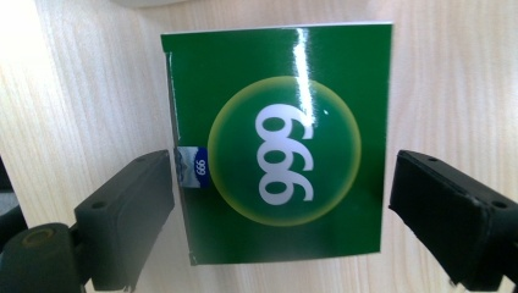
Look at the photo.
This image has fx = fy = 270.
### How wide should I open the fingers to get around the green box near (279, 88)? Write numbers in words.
three inches

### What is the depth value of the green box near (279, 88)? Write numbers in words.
three inches

